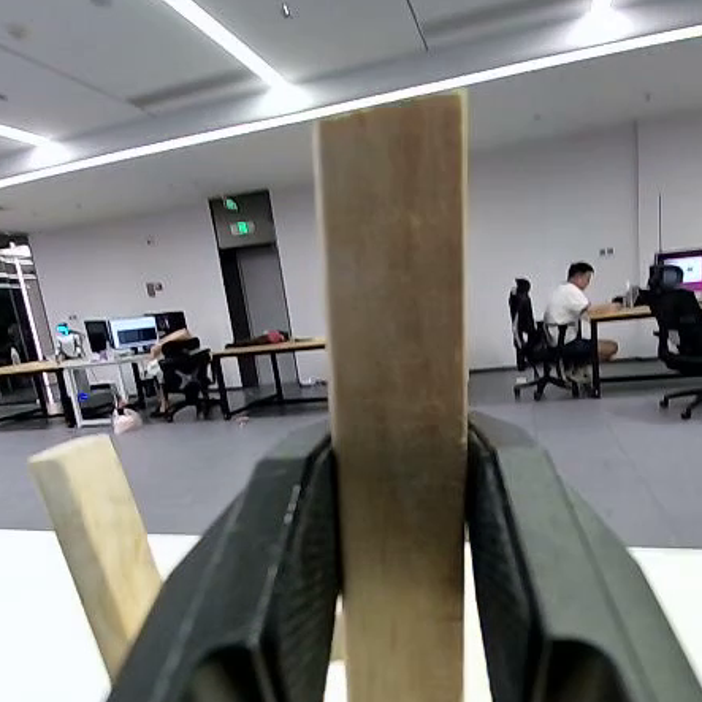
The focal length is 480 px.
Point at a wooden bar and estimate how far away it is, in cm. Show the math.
Position in the image: (392, 165)
Opposite edges: (332, 409), (466, 404)
Size in the image = √((466 − 332)² + (409 − 404)²) = 134 px
Actual size ≈ 2.3 cm
Depth = focal length × actual size ÷ size in the image = 480 × 2.3 ÷ 134 = 8.2 cm
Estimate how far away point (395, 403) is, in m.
0.08
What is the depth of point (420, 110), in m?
0.07
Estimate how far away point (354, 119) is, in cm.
7.6
